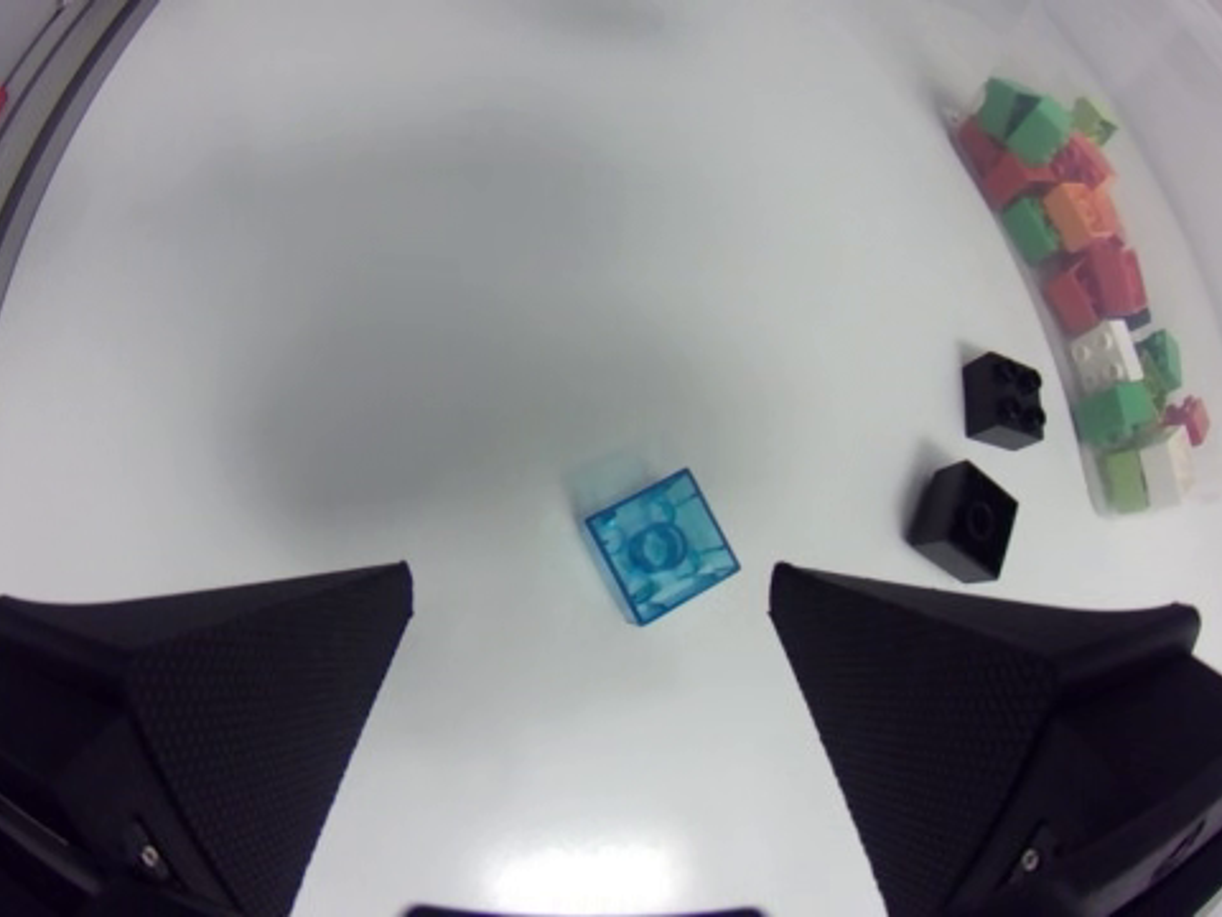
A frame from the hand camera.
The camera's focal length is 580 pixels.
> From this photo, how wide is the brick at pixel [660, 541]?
approximately 3.2 cm
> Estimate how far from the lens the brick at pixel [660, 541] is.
approximately 14.9 cm
